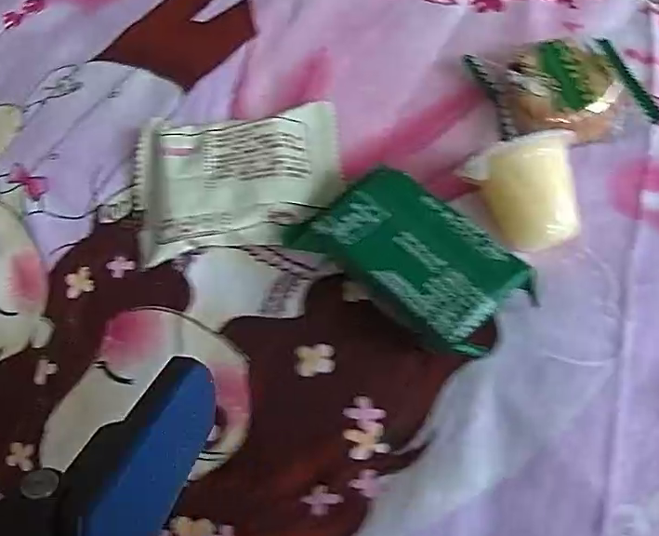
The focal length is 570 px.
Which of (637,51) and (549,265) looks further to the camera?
(637,51)

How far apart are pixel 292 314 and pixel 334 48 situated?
0.14 m

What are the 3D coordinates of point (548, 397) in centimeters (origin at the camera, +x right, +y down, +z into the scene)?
(7.1, 4.5, 17.8)

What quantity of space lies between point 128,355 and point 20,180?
108 millimetres

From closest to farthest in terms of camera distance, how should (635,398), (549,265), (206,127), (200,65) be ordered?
1. (635,398)
2. (549,265)
3. (206,127)
4. (200,65)

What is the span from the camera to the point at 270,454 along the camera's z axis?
184 mm

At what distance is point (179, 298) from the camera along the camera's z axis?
215 mm

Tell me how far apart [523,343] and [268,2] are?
223 mm

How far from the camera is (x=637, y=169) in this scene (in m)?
0.21

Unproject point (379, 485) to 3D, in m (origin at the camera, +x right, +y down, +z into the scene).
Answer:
(0.014, 0.070, 0.174)

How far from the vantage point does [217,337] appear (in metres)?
0.21

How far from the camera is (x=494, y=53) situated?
0.842ft

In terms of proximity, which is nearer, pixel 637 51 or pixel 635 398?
pixel 635 398

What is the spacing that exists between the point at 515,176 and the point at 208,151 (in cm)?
12.0

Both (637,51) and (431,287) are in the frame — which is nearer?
(431,287)

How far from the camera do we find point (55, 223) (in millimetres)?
235

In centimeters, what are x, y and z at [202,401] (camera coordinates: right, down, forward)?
(-2.6, 2.7, 11.2)

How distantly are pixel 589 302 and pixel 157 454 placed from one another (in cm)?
15.9

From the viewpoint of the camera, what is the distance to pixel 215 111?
24.9 cm

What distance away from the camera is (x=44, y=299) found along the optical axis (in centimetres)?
22.2

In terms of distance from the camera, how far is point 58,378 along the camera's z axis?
0.677 ft

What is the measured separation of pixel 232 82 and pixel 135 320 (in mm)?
119

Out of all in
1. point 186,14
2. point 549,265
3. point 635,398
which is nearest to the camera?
point 635,398
